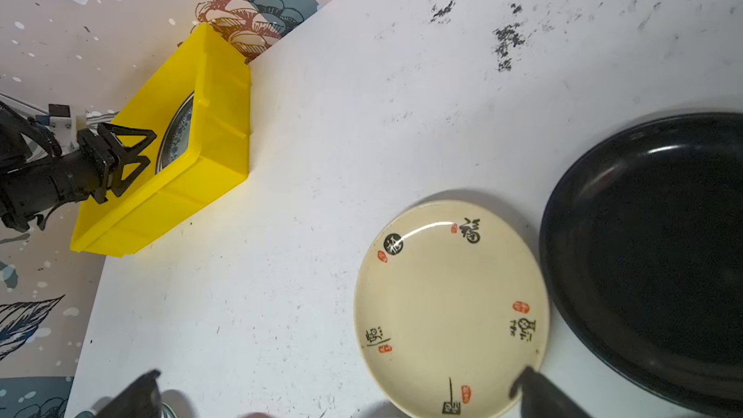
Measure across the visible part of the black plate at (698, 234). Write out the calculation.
Real size ~ 14.9 cm
Opposite edges: (698, 114), (698, 410)
Size in pixels = 410 - 114 = 296 px
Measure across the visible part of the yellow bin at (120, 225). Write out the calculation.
Real size ~ 39.1 cm
Opposite edges: (84, 250), (249, 73)
Size in pixels = sqrt((249 - 84)**2 + (250 - 73)**2) = 242 px
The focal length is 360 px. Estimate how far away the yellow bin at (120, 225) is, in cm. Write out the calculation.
Distance from the camera = focal length * real size / size in pixels = 360 * 39.1 / 242 = 58.2 cm
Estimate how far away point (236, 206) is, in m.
0.513
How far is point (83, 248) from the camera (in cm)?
60.2
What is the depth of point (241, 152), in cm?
52.2
